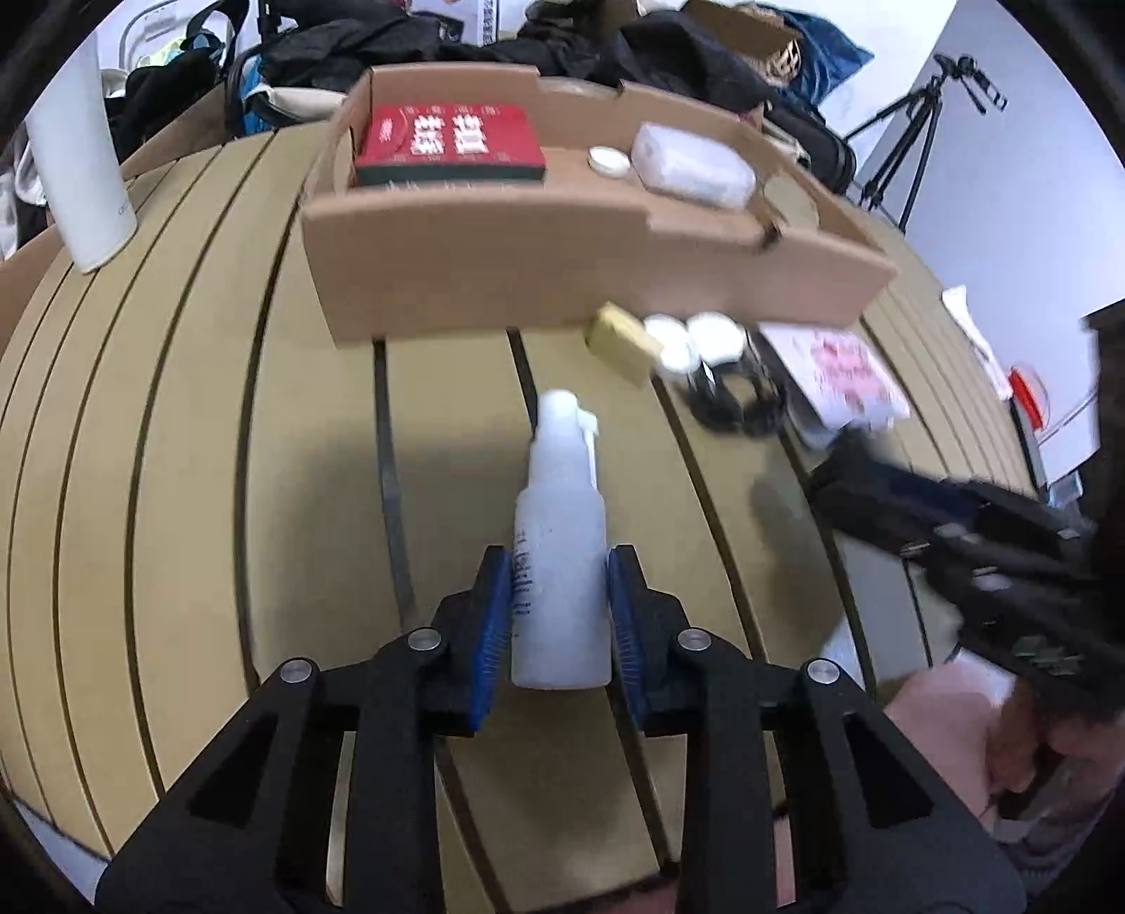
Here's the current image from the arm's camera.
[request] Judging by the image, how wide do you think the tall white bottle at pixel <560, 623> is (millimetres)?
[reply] 26 mm
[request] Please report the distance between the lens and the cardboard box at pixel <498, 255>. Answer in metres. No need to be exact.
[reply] 0.14 m
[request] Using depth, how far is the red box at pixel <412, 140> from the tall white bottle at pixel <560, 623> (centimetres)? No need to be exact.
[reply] 26 cm
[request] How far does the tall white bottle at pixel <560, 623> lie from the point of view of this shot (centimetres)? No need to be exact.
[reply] 10 cm
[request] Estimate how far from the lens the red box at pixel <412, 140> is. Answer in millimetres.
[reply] 195 mm
